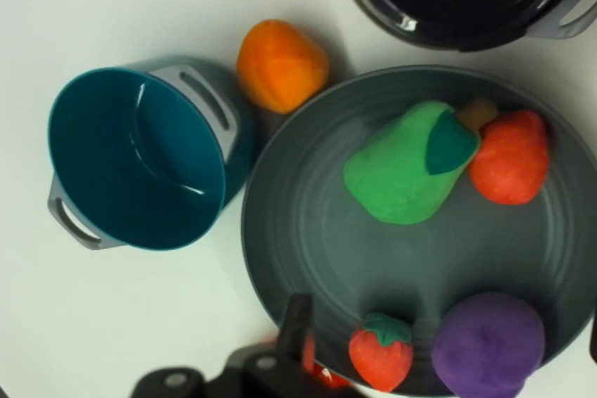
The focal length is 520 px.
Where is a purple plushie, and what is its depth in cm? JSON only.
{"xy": [489, 348], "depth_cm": 34.6}
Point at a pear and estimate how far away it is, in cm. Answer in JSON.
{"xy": [406, 173], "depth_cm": 29.4}
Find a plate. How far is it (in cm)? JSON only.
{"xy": [419, 254], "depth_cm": 39.1}
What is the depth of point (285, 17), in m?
0.336
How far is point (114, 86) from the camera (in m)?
0.335
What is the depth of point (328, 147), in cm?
36.0
